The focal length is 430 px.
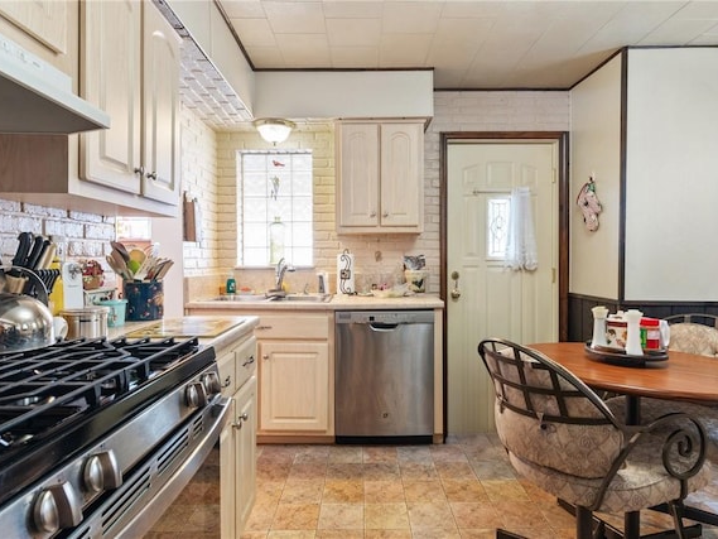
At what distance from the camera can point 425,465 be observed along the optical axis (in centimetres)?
254

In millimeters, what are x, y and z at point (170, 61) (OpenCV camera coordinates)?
(-774, -858, 1793)

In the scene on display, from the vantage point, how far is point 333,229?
3.34 meters

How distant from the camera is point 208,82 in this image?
2.44 metres

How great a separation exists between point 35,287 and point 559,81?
341cm

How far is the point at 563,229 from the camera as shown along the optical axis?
326cm

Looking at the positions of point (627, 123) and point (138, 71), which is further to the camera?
point (627, 123)

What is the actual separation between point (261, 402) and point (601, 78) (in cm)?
311

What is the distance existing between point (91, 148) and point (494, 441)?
286 cm

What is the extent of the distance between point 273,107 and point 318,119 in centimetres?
32

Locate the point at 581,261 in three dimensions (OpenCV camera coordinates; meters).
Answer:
(1.62, -0.06, 3.12)

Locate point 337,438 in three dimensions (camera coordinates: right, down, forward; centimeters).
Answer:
(-14, 109, 279)

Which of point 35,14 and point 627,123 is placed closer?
point 35,14

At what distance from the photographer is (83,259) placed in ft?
5.69

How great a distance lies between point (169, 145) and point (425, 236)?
2.01m

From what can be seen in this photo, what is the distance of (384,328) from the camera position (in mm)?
2730

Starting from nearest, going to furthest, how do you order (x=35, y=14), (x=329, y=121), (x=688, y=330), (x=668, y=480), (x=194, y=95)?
(x=35, y=14) < (x=668, y=480) < (x=688, y=330) < (x=194, y=95) < (x=329, y=121)

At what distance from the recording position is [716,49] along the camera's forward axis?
261 cm

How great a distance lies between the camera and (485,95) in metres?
3.32

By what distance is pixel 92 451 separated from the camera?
72 cm

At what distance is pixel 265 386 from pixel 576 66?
299 cm

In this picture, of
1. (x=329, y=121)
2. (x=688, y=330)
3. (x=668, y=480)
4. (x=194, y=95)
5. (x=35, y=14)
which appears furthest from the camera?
(x=329, y=121)

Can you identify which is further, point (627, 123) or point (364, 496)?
point (627, 123)
